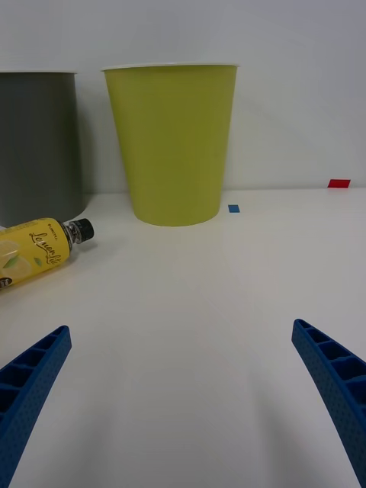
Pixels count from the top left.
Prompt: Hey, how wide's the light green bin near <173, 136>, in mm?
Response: 165 mm.

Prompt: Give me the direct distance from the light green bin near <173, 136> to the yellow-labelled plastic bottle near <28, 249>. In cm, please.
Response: 23.7 cm.

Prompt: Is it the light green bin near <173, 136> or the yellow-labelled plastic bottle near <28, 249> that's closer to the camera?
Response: The yellow-labelled plastic bottle.

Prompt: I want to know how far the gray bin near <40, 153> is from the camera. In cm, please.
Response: 45.4 cm.

